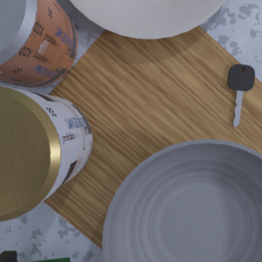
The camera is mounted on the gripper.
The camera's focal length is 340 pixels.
larger camera distance the can at (5,151) or the key at (240,85) ... The key.
depth at the bowl at (203,207) ... 287 millimeters.
farther from lens, point (215,23) or point (69,126) ... Point (215,23).
distance from camera to point (59,227) ... 300 millimeters.
